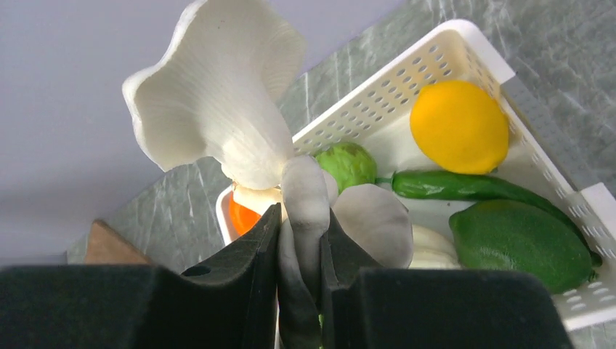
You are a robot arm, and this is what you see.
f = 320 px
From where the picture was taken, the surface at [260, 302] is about 71 millimeters away.
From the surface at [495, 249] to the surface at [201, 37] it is 221 millimeters.
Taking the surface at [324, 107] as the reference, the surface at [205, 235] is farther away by 101 millimeters.
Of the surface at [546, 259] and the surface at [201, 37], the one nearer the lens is the surface at [201, 37].
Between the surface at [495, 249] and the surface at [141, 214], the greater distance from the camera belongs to the surface at [141, 214].
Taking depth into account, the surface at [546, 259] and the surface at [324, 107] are 266 millimeters apart.
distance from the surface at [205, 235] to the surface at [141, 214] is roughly 194 millimeters
